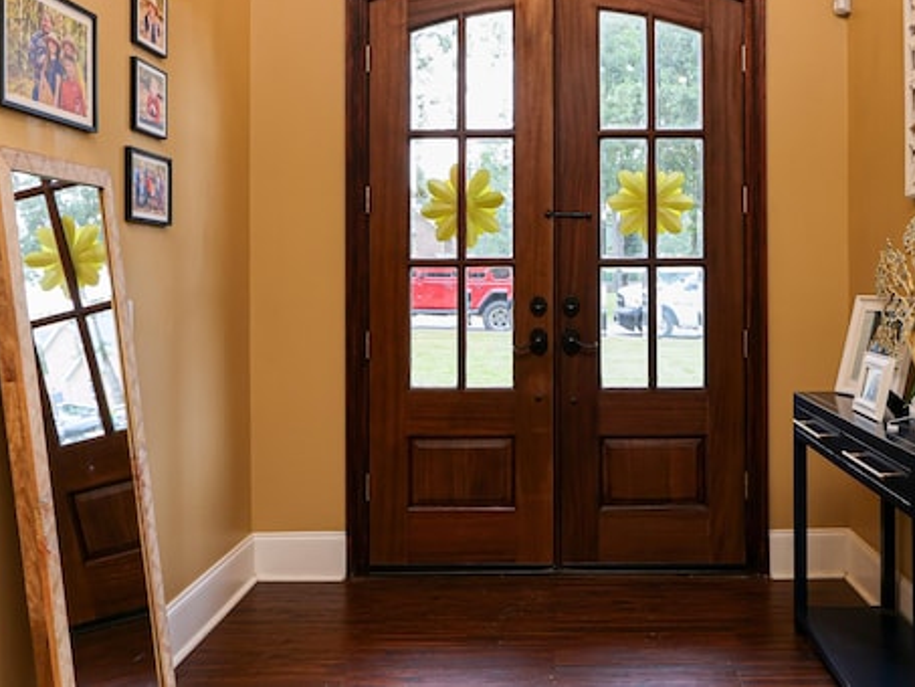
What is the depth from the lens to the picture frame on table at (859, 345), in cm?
303.1
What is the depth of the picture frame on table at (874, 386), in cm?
263.8
